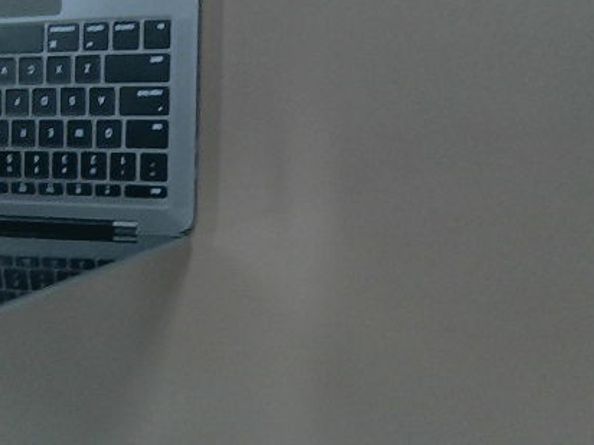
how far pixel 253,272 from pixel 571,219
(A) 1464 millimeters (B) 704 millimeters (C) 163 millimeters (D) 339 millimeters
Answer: C
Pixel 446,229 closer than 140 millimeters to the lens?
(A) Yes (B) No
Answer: B
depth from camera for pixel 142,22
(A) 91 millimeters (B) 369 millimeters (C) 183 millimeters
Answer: B
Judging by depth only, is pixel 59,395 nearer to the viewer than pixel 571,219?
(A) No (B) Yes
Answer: A
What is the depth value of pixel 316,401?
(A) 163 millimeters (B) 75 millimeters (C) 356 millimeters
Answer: C
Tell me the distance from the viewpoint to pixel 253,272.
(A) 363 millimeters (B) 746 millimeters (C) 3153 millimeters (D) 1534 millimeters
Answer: A
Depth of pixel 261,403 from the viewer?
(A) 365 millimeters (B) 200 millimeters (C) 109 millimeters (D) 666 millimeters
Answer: A
